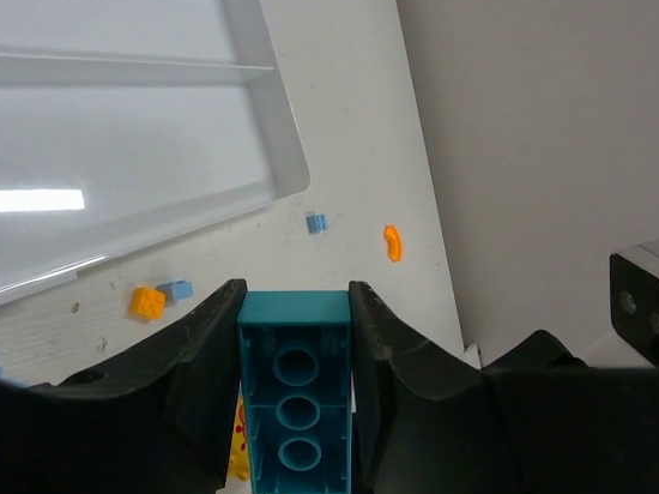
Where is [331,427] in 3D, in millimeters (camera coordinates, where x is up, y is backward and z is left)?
(-55, -145, -1)

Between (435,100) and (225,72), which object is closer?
(225,72)

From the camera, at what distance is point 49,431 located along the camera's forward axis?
4.5 cm

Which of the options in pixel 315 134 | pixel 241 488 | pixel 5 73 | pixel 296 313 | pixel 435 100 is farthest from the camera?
pixel 435 100

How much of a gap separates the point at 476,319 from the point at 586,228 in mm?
214

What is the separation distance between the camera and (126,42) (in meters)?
0.296

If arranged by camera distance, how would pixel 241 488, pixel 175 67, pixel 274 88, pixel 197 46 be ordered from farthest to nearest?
1. pixel 274 88
2. pixel 197 46
3. pixel 241 488
4. pixel 175 67

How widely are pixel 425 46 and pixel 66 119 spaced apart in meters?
0.620

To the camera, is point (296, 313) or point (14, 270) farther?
point (14, 270)

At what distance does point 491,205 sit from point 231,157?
480 millimetres

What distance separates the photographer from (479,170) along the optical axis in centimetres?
71.9

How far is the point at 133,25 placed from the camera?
0.303m

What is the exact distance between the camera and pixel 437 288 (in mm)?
672

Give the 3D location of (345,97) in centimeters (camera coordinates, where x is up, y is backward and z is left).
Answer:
(17.0, -53.1, -1.8)

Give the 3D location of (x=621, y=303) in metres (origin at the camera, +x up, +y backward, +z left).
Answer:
(-0.023, -0.194, -0.120)

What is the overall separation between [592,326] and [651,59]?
1.176 feet

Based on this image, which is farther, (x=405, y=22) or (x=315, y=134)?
(x=405, y=22)

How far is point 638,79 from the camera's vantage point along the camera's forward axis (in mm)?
595

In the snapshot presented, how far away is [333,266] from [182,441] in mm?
386

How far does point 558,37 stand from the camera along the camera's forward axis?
63.7 cm

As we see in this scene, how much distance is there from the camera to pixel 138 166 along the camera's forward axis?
0.292 m

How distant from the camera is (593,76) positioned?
62.1cm

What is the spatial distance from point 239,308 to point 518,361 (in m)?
0.132
